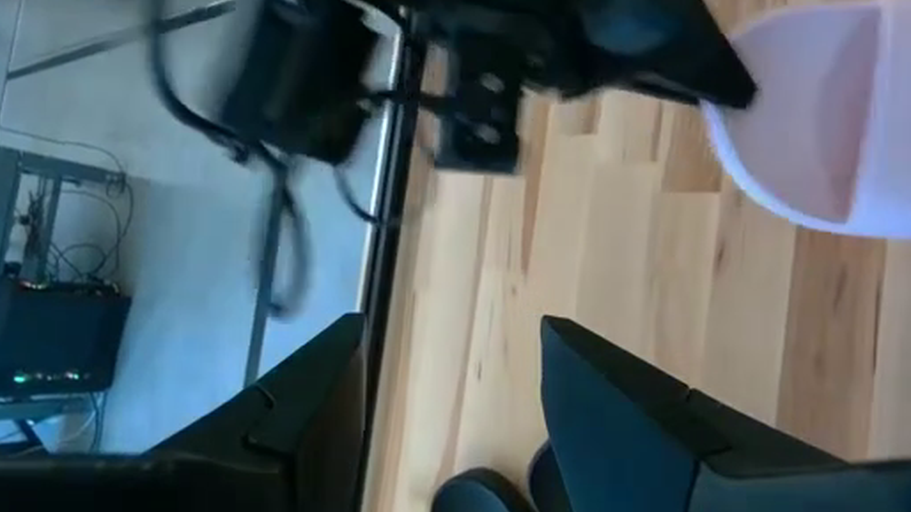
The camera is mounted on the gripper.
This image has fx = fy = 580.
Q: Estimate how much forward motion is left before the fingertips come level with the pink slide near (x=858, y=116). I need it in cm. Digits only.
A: 12.3
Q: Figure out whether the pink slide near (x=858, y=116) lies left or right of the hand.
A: right
